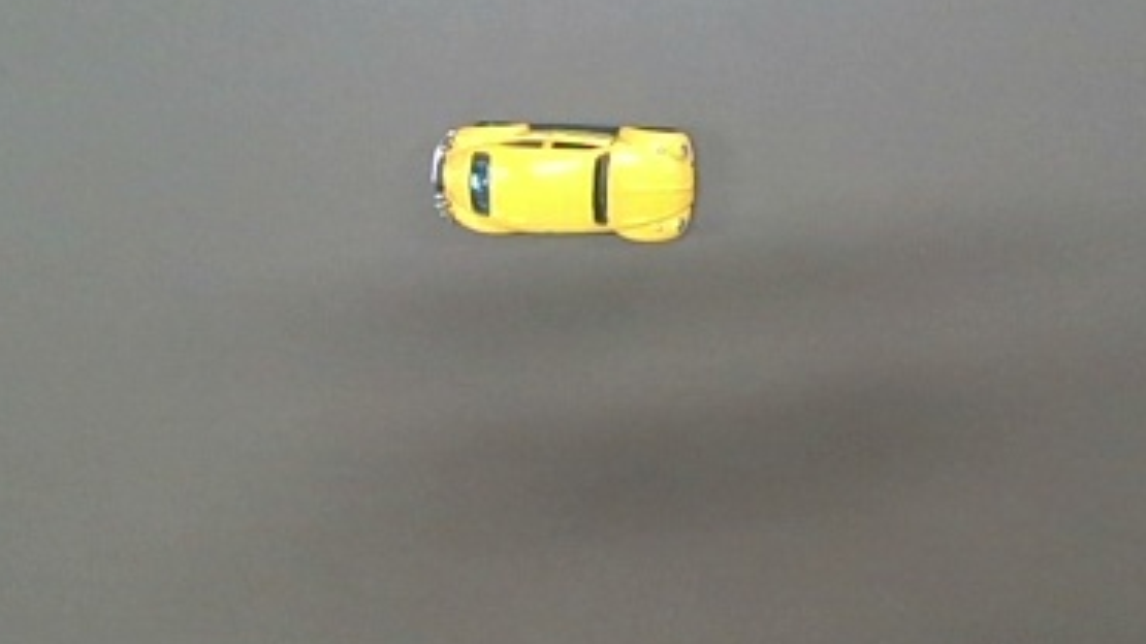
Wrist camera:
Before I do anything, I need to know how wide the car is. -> 4.5 centimeters
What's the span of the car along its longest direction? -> 10.9 centimeters
